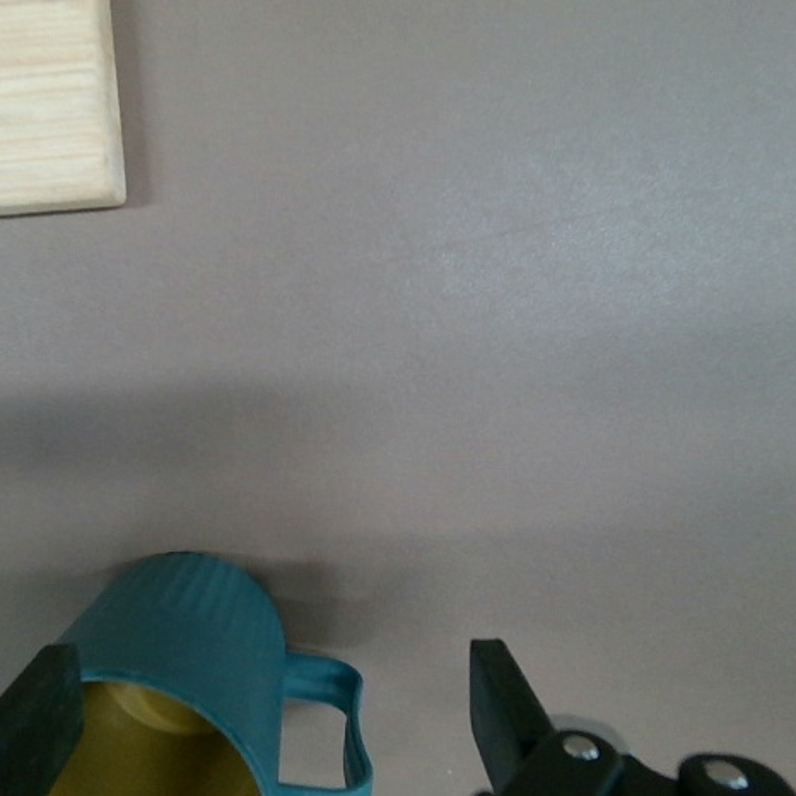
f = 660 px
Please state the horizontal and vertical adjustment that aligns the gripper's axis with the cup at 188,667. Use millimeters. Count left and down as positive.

25, 11

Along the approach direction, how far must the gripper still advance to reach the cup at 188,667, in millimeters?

13

